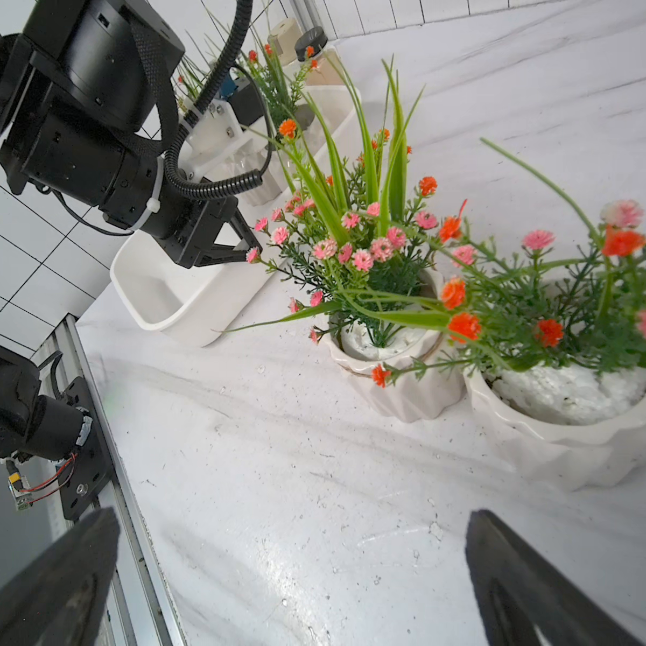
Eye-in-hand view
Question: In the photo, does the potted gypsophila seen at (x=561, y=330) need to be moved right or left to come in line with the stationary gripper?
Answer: left

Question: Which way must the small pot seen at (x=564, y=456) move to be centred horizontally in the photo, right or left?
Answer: left

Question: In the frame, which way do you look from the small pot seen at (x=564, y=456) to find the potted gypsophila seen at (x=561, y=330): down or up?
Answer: up

